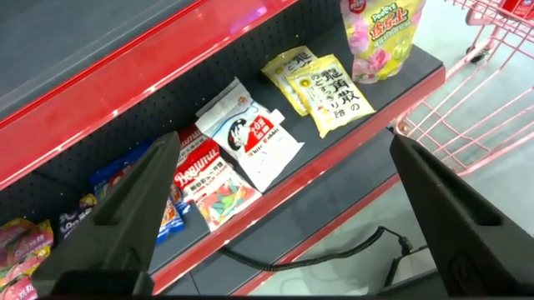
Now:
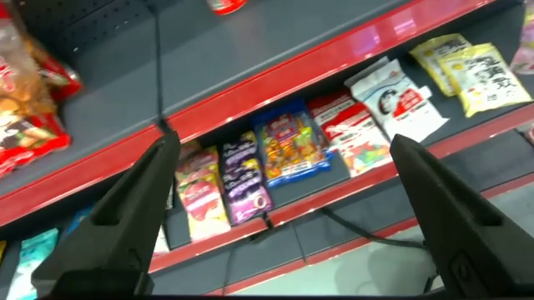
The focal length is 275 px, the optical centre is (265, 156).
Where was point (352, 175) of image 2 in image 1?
[212, 228]
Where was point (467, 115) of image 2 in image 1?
[321, 135]
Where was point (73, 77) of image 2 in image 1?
out of view
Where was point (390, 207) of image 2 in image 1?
[287, 229]
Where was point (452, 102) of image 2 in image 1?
[306, 122]
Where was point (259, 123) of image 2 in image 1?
[99, 182]
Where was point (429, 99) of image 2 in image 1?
[281, 124]
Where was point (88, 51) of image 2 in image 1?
out of view
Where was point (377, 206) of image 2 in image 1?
[275, 231]
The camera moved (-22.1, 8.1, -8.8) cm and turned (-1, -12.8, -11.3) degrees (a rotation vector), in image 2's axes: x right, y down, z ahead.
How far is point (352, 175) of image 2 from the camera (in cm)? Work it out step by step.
In image 1: (212, 228)
Lens distortion: small
With the camera's turn undone = (212, 228) rotated by (1, 12.8, 11.3) degrees = (262, 216)
Disparity in x = 262 - 352 = -90 px
Pixels from centre = 262 - 265 = -3 px
Depth = (focal length * move right - pixels from centre * move ahead) / disparity = (275 * (-22.1) - (-3) * (-8.8)) / (-90) = (-6077.5 - 26.4) / (-90) = -6103.9 / (-90) = 67.8 cm
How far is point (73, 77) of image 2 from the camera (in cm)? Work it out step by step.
In image 1: out of view, so can't triangulate
Depth ≈ 49.0 cm
